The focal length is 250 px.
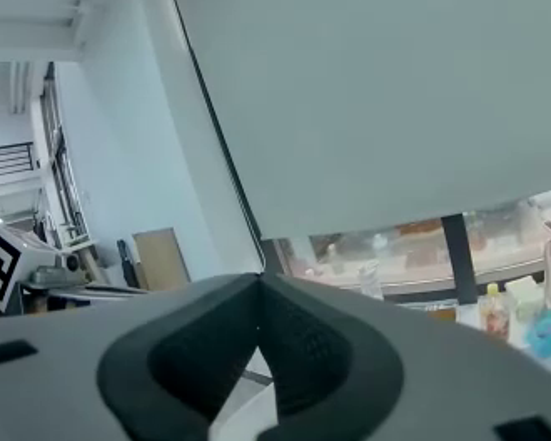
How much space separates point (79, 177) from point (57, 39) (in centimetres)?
154.9

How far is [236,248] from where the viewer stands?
1.301 metres

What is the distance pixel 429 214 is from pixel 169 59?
4.549 ft

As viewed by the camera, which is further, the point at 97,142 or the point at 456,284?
the point at 97,142

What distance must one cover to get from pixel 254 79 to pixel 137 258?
1.639 metres

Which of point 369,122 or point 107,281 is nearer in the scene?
point 369,122

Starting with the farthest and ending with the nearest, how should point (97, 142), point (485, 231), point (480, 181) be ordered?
point (97, 142)
point (485, 231)
point (480, 181)

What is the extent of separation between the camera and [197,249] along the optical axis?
1308 millimetres

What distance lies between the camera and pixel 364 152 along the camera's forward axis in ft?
2.841

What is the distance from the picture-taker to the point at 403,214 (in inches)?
34.19

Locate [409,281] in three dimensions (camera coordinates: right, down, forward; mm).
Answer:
(617, 303, 1131)

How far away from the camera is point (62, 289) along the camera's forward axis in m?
0.215

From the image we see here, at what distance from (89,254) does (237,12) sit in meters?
2.068

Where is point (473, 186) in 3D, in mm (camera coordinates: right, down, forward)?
(628, -76, 689)

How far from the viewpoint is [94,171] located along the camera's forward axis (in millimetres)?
2006

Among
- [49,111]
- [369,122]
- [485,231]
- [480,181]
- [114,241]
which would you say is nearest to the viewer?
[480,181]

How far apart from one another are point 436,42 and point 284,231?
3.289ft

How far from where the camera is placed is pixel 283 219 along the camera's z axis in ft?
4.036

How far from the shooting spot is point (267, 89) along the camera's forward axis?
0.991 meters

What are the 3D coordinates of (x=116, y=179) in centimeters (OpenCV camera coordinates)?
(-121.2, -26.1, 171.2)

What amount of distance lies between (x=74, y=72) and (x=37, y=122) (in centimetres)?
502.5

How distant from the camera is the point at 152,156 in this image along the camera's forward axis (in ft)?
4.207

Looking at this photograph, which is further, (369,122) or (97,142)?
(97,142)
